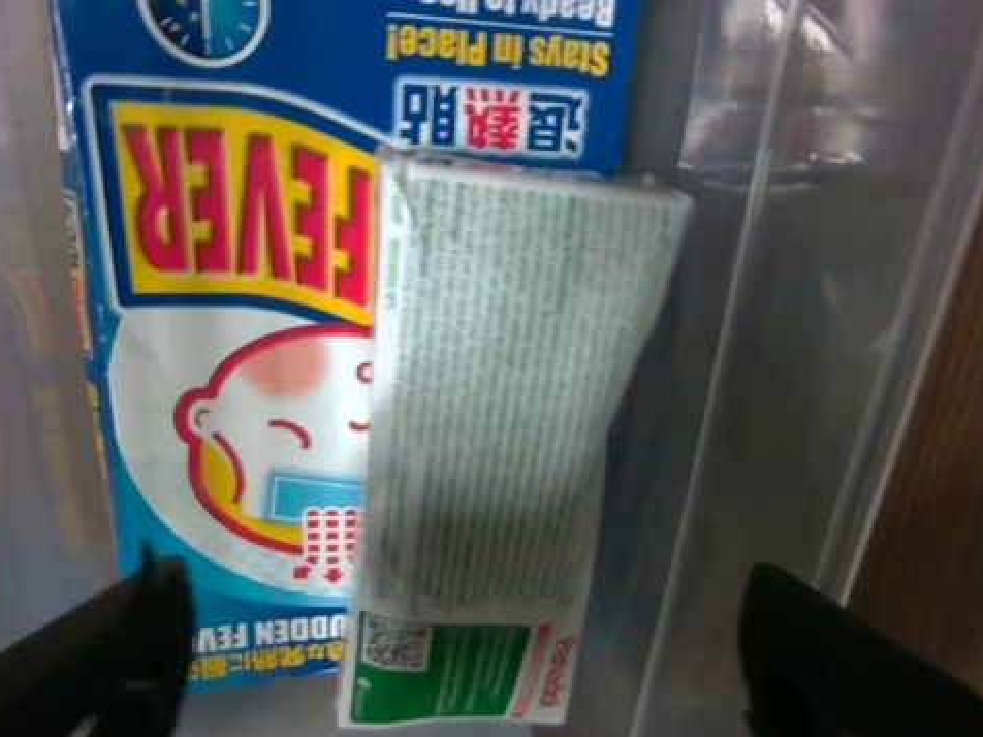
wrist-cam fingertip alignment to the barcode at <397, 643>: left 14 millimeters; down 38 millimeters
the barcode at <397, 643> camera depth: 138 millimeters
